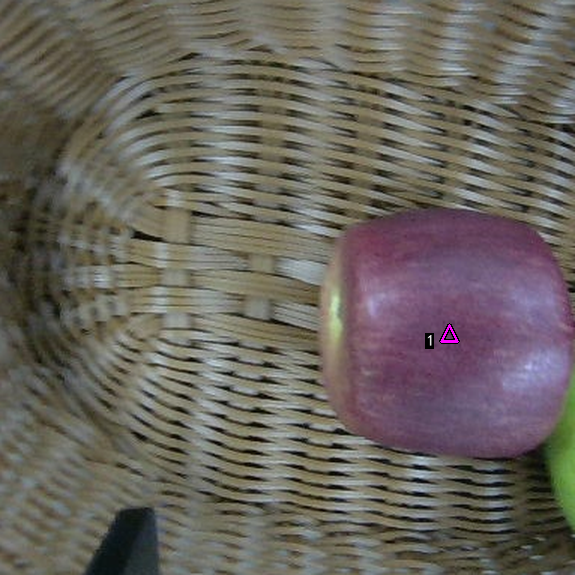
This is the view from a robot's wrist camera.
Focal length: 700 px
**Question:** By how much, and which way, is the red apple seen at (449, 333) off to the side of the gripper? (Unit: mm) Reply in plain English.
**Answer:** The lateral shift required before the jaws line up with the red apple seen at (449, 333) is 27 mm right.

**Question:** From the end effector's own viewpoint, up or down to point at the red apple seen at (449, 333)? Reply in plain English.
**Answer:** For the jaws to point directly at the red apple seen at (449, 333), the camera frame direction is up.

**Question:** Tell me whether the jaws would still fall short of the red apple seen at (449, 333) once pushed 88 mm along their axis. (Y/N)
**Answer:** N.

